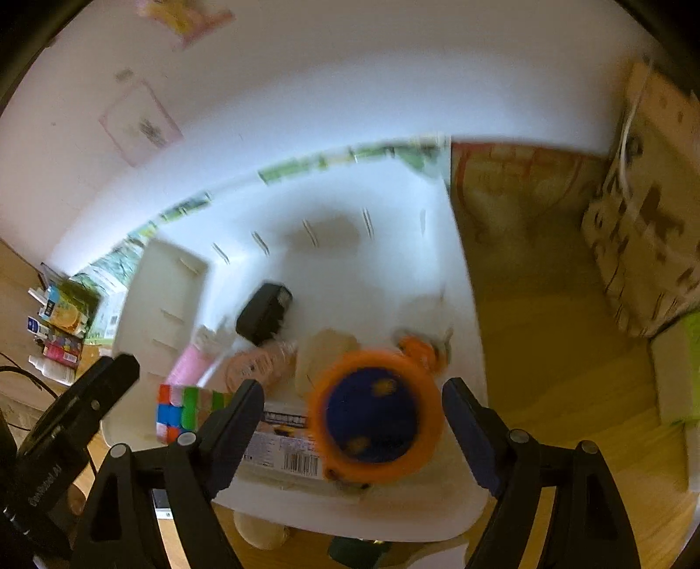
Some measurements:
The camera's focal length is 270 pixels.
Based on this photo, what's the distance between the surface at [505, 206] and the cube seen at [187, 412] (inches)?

13.2

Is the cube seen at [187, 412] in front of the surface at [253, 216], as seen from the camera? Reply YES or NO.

YES.

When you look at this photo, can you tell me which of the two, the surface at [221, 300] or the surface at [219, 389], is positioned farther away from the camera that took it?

surface at [221, 300]

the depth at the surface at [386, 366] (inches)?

5.6

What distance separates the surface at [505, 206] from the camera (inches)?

8.6

